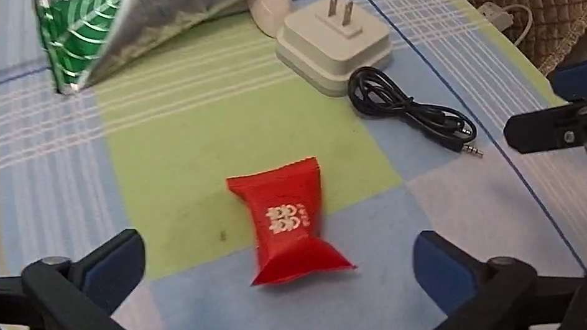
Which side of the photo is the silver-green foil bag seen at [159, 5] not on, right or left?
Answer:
right
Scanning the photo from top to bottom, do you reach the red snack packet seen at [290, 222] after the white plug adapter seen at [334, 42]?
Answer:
yes
